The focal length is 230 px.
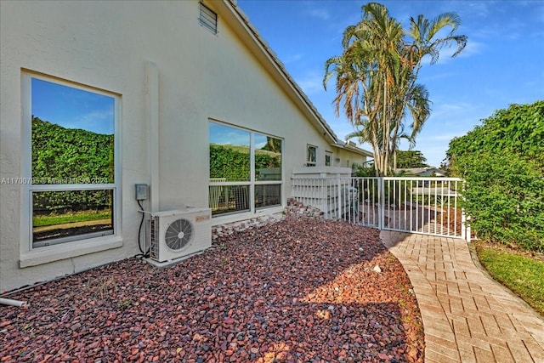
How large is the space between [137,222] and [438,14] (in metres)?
14.7

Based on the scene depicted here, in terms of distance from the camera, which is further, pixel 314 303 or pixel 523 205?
pixel 523 205

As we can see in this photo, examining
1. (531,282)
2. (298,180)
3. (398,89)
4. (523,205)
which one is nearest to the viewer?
(531,282)

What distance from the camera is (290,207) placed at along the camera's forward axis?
8.20 metres

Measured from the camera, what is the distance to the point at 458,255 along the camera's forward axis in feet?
15.4

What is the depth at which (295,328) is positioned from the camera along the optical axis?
2.36 m

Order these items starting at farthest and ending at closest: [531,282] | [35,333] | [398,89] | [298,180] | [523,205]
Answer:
[398,89]
[298,180]
[523,205]
[531,282]
[35,333]

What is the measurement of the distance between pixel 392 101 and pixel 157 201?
1251 centimetres

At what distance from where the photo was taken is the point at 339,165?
15.0 meters

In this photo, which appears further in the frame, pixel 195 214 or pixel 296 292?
pixel 195 214

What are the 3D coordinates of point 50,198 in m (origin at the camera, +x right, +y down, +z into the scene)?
(-3.21, 0.25, 3.38)

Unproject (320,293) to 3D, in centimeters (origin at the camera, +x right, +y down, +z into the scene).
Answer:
(64, 148, 307)

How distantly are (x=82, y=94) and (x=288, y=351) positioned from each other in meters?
4.56

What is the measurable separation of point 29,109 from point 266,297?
13.3ft

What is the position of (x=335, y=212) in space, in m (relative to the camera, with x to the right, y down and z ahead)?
(2.27, 1.13, 8.34)

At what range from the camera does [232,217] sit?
6027 millimetres

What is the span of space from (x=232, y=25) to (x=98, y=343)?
22.9 ft

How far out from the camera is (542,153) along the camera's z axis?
15.3 feet

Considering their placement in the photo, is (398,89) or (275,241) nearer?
(275,241)

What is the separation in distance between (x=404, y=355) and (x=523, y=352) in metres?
1.10

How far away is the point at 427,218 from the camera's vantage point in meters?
8.64

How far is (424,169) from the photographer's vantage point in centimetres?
2478

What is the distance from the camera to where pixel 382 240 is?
5930 mm
